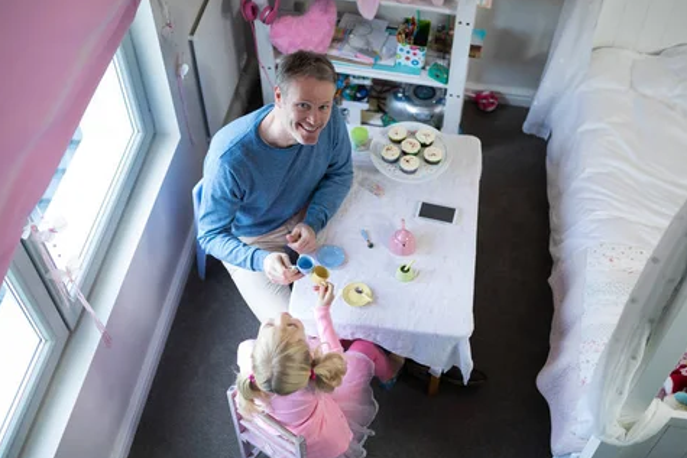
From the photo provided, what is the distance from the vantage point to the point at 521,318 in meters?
2.83

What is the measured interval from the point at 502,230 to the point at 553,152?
41 cm

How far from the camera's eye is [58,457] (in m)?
2.02

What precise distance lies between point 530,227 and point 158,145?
155 cm

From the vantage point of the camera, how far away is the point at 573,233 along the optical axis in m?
2.69

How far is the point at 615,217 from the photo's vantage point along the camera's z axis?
2604 mm

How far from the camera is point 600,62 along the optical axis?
3.08 metres

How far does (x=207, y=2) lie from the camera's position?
9.17 ft

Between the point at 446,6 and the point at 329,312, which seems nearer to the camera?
the point at 329,312

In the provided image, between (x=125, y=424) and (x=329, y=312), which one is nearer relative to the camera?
(x=329, y=312)

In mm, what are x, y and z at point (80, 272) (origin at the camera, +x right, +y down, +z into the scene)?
(-779, 129, 2205)

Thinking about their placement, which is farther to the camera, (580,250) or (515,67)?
(515,67)

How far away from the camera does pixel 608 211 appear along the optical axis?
103 inches

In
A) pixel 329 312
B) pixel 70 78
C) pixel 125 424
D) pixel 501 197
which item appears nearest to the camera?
pixel 70 78

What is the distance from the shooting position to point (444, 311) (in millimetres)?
2118

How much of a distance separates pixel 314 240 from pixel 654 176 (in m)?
1.35

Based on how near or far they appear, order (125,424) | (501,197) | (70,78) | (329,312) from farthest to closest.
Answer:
(501,197)
(125,424)
(329,312)
(70,78)

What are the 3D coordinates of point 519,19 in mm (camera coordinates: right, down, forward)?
(779, -926, 3267)

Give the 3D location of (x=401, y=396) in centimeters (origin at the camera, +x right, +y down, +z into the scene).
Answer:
(21, 59, 262)

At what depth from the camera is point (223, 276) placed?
9.68 ft

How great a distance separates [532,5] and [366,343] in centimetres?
174

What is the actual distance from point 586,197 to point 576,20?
75 cm

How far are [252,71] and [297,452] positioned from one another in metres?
2.04
